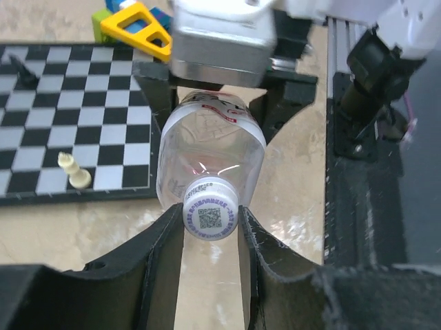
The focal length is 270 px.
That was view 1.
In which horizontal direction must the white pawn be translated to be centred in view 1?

right

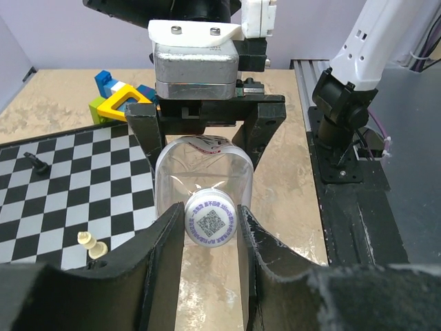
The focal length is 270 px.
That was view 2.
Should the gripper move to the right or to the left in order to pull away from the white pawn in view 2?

right

